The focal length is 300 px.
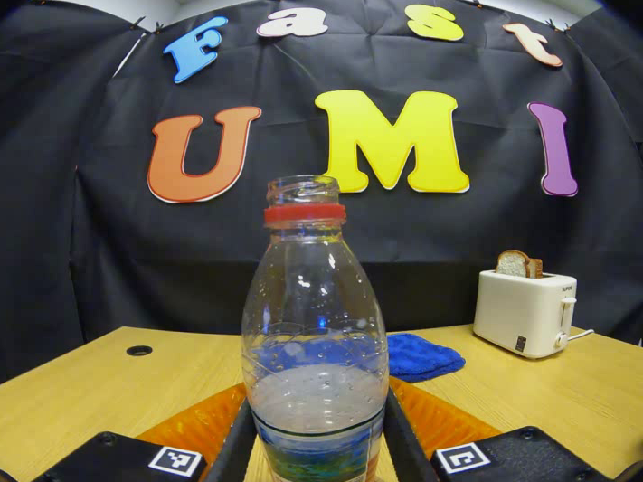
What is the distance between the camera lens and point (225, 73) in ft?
2.03

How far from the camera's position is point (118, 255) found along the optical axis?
22.31 inches

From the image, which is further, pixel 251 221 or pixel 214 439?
pixel 251 221

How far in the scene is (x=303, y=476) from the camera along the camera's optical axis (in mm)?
78

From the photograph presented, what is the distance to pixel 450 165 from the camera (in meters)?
0.54

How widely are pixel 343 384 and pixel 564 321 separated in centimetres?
46.1

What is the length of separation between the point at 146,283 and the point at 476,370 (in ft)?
2.18

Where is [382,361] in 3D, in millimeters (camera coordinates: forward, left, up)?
(95, -22, -49)

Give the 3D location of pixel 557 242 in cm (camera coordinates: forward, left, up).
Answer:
(53.8, -57.9, 1.1)

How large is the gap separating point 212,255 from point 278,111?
379 mm

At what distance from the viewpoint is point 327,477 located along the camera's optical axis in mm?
77

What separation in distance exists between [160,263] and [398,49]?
0.82 m

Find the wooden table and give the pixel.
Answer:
[89, 394]

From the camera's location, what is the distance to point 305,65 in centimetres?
58.3

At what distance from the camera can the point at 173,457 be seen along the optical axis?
5.4 centimetres

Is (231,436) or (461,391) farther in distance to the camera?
(461,391)

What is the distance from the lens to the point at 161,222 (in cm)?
56.0

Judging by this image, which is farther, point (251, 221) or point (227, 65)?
point (227, 65)
